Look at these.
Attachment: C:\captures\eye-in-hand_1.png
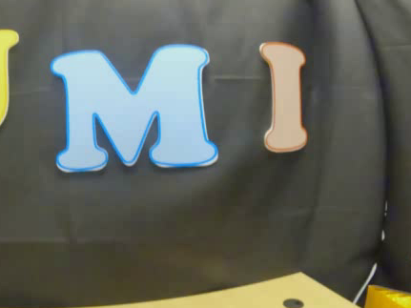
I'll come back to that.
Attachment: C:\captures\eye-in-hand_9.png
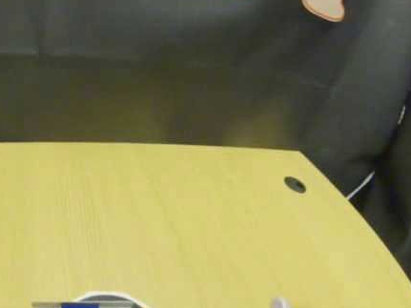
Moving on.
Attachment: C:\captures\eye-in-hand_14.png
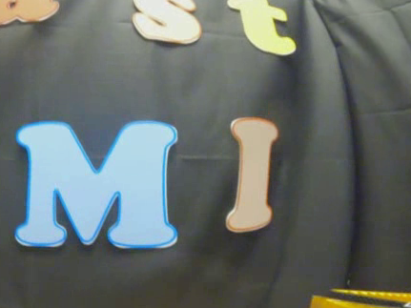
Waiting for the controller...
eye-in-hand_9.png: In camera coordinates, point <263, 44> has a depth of 24.4 inches.
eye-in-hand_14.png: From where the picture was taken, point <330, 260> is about 32.7 inches away.
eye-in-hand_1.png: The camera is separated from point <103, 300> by 25.4 inches.
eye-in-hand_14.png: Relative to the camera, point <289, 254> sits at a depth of 29.4 inches.
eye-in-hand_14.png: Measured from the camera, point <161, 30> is 26.1 inches away.
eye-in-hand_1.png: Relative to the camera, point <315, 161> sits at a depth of 34.0 inches.
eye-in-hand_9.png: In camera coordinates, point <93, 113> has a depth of 21.9 inches.
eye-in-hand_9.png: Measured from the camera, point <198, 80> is 24.0 inches away.
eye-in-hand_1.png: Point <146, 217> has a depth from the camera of 27.5 inches.
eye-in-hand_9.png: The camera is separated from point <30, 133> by 20.4 inches.
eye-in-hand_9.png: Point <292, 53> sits 25.8 inches from the camera.
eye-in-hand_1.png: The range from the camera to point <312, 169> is 33.9 inches.
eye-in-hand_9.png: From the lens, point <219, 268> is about 15.3 inches away.
